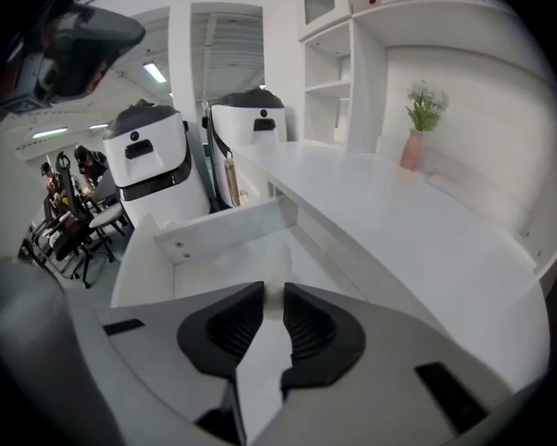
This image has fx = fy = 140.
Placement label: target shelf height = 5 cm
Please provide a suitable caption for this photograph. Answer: A robotic gripper is positioned over an open white drawer beside a white counter with a vase of flowers.
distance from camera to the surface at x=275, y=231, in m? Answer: 0.306 m
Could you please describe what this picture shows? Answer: The picture shows a black-fingered gripper in front of an open white drawer, with a white counter bearing a pink vase of greenery on the right, and two white and black machines and some chairs in the background.
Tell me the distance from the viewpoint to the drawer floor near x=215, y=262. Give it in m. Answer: 0.248 m
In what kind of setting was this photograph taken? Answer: It was taken indoors, in a workspace with white furniture and ceiling lights.
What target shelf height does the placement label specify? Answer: 5 cm
